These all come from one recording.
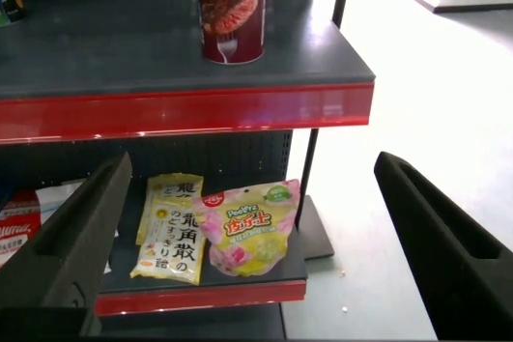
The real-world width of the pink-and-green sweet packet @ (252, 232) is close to 0.157 metres.
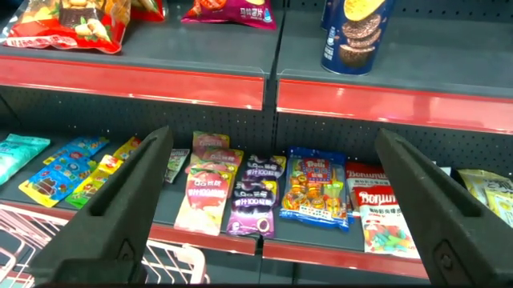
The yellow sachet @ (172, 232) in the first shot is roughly 0.117 metres across.
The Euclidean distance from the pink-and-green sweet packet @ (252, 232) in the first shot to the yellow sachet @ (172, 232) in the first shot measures 0.191 metres.
